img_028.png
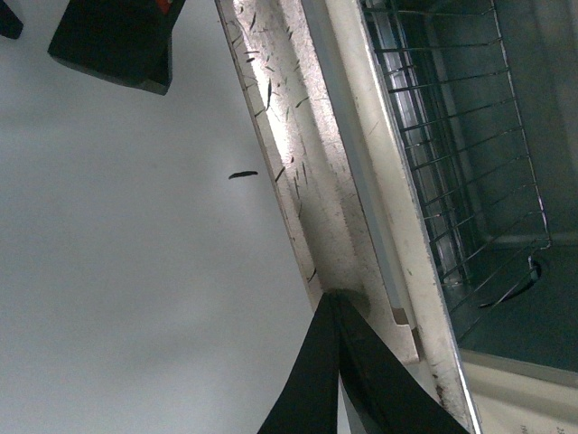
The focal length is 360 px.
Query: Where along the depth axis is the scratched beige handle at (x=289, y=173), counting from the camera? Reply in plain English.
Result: In camera coordinates, the scratched beige handle at (x=289, y=173) has a depth of 9.3 cm.
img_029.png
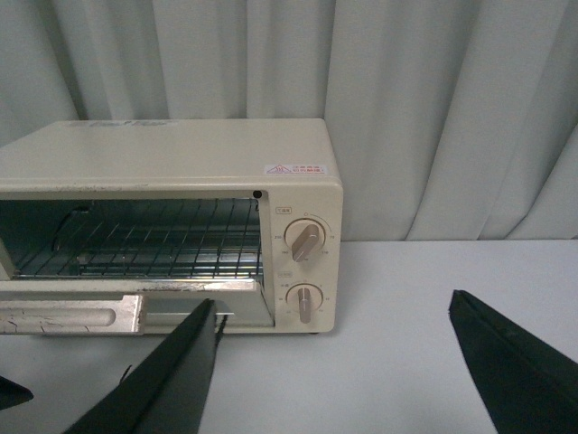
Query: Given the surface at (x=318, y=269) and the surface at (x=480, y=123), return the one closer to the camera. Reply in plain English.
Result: Out of the surface at (x=318, y=269) and the surface at (x=480, y=123), closest to the camera is the surface at (x=318, y=269).
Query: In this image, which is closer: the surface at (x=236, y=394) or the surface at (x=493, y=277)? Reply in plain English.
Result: Out of the surface at (x=236, y=394) and the surface at (x=493, y=277), closest to the camera is the surface at (x=236, y=394).
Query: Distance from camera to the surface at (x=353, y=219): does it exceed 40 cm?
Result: Yes.
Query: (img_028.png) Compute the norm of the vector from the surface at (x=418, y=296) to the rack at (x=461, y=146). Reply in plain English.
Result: Measured point to point, the surface at (x=418, y=296) and the rack at (x=461, y=146) are 25.6 cm apart.
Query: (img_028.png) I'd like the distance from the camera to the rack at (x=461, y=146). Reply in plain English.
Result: Looking through the camera, the rack at (x=461, y=146) is about 30.8 cm away.
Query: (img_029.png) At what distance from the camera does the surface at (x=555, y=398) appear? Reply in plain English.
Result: The distance between the lens and the surface at (x=555, y=398) is 6.5 cm.
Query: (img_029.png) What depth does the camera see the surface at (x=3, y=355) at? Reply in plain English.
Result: The range from the camera to the surface at (x=3, y=355) is 38.6 cm.
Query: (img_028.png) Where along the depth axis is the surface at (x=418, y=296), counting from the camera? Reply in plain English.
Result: The distance between the lens and the surface at (x=418, y=296) is 9.5 cm.
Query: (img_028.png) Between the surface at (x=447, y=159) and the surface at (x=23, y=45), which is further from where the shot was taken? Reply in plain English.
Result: Given the surface at (x=23, y=45) and the surface at (x=447, y=159), the farther one from the lens is the surface at (x=447, y=159).
